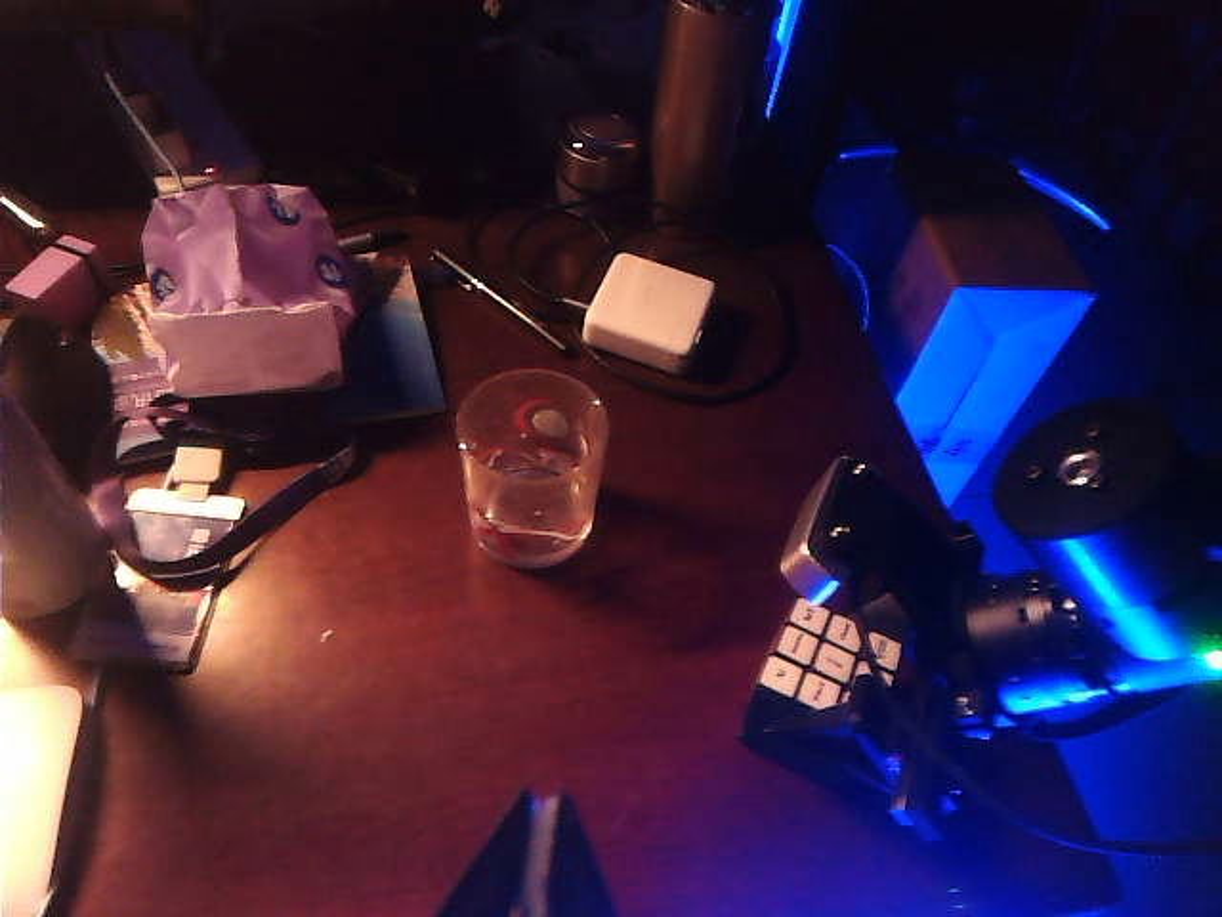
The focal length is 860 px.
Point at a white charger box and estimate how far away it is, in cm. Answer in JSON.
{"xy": [646, 314], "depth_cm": 60.2}
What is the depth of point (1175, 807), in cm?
125.6
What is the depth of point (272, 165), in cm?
68.2
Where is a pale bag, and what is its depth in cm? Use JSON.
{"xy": [252, 314], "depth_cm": 48.7}
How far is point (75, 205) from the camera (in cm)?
65.7
